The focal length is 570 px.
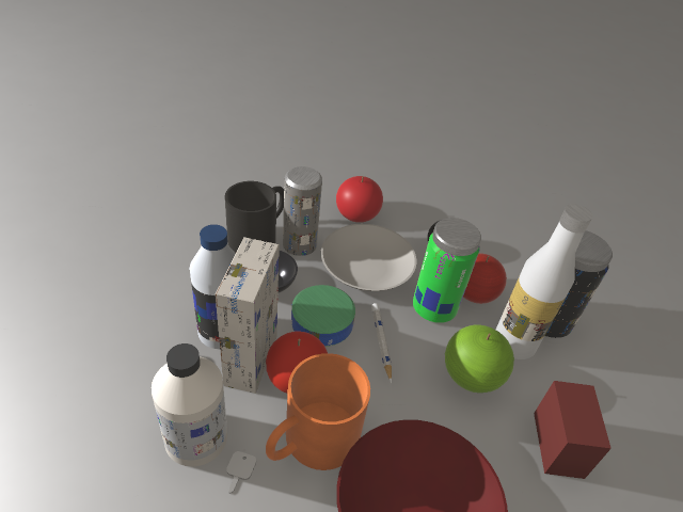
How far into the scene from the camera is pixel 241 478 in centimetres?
60.6

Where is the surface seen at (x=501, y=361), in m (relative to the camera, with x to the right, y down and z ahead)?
(0.188, 0.124, 0.669)

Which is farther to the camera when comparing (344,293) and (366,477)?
(344,293)

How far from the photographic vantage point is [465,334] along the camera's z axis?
690 mm

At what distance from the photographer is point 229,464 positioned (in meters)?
0.615

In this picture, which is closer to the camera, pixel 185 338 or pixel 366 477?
pixel 366 477

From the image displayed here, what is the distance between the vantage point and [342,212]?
2.991 ft

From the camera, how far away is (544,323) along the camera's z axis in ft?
2.330

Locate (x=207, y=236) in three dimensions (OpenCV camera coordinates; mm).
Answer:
(-148, -22, 626)

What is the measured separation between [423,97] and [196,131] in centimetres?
51.1

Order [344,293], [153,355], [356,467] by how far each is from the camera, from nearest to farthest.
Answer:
[356,467]
[153,355]
[344,293]

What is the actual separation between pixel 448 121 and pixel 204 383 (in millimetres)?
857

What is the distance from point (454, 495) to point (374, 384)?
160 mm

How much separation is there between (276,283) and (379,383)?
0.601ft

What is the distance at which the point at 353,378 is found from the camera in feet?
2.050

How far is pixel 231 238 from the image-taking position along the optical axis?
2.756ft

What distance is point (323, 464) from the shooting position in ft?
2.014

